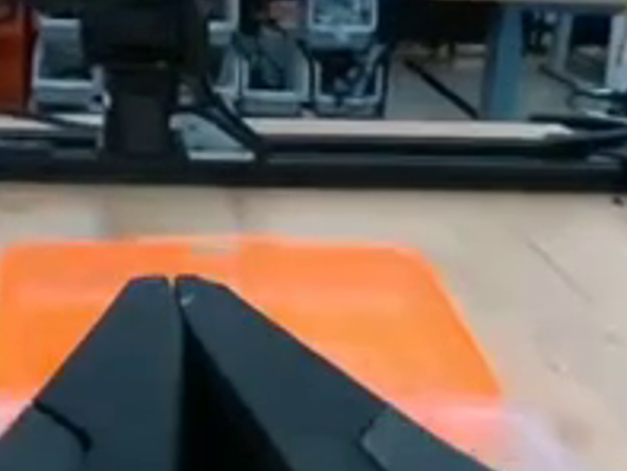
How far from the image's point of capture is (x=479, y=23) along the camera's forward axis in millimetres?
2675

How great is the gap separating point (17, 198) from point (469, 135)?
1.191 ft

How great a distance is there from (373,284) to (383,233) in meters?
0.149

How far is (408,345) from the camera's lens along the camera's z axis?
0.524 m

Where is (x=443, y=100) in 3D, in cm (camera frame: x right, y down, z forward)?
(41.8, -46.3, 365.6)

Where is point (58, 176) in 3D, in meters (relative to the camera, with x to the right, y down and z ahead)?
(-0.180, -0.041, 0.717)

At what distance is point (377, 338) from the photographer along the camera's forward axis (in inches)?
20.81

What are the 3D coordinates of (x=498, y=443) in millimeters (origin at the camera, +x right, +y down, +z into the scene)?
(65, 77, 423)

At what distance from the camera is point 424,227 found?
705 mm

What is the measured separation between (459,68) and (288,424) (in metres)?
3.960

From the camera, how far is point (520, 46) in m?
2.669

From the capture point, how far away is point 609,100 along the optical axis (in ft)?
12.488

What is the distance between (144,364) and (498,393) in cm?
37.7

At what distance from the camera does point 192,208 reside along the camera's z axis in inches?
27.52

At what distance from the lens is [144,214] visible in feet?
2.229

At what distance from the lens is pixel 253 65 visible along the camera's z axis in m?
2.367
